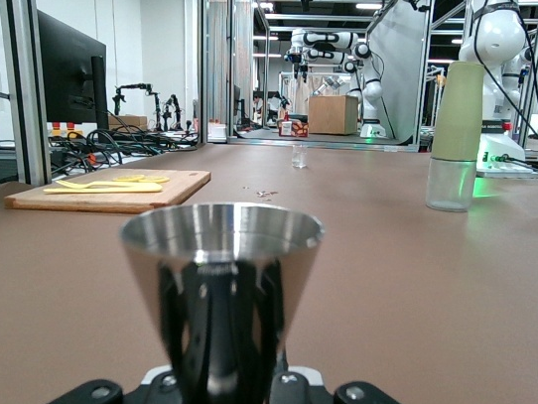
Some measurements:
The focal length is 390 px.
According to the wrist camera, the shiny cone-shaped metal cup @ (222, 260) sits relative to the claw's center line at 6 centimetres up.
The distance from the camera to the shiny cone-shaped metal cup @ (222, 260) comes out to 7 centimetres.
